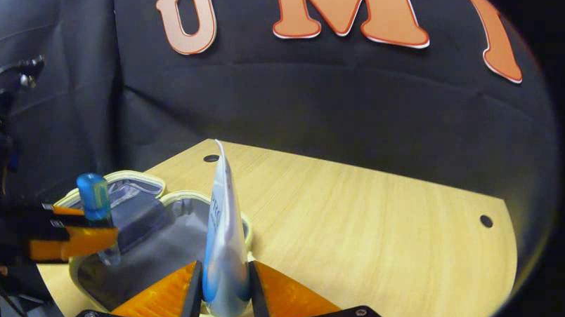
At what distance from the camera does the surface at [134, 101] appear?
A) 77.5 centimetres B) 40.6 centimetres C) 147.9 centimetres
A
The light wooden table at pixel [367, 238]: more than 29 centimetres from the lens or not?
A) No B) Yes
B
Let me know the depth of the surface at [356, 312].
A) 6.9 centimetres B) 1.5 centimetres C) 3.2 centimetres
A
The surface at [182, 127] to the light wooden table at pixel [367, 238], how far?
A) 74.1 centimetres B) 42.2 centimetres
A
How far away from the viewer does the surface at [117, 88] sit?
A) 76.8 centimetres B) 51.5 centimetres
A
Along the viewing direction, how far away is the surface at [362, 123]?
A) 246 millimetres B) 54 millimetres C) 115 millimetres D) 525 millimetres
D
